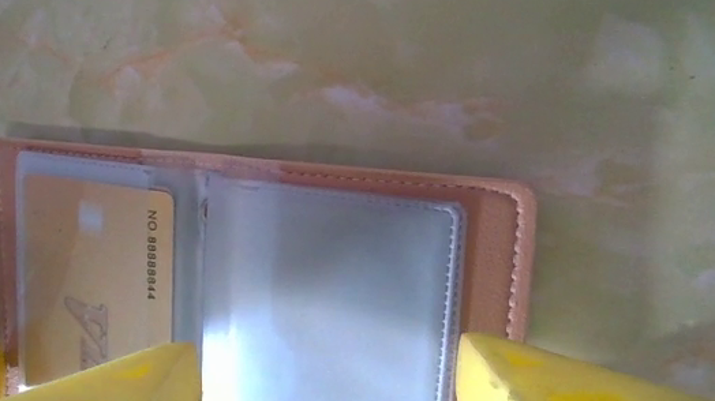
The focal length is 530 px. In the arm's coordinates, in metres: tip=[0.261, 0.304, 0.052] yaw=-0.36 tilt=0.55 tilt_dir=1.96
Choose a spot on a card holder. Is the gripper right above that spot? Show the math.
Card holder: pixel (328, 284)
Where the gripper would land: (383, 304)
Error right in the image ≈ -0.013 m
Error up in the image ≈ 0.005 m
Image right, in the arm's axes = (cos(yaw), sin(yaw)) = (cos(-0.36), sin(-0.36)) = (0.936, -0.352)
Image up, in the arm's axes = (-sin(yaw), cos(yaw)) = (0.352, 0.936)
Move = error right × image right + error up × image up = -0.013 × (0.936, -0.352) + 0.005 × (0.352, 0.936) = (-0.010, 0.009) m
New position = tip + move = (0.261, 0.304) + (-0.010, 0.009) = (0.251, 0.313) m
Distance to move = √((-0.010)² + 0.009²) = 0.013 m
Lined up (within 0.02 m)? 0.013 < 0.02, so yes
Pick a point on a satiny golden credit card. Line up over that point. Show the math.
Satiny golden credit card: pixel (97, 266)
Where the gripper would land: (383, 304)
Error right in the image ≈ -0.084 m
Error up in the image ≈ 0.004 m
Image right, in the arm's axes = (cos(yaw), sin(yaw)) = (cos(-0.36), sin(-0.36)) = (0.936, -0.352)
Image up, in the arm's axes = (-sin(yaw), cos(yaw)) = (0.352, 0.936)
Move = error right × image right + error up × image up = -0.084 × (0.936, -0.352) + 0.004 × (0.352, 0.936) = (-0.077, 0.033) m
New position = tip + move = (0.261, 0.304) + (-0.077, 0.033) = (0.184, 0.337) m
Distance to move = √((-0.077)² + 0.033²) = 0.084 m
Already lined up (within 0.02 m)? 0.084 ≥ 0.02, so no
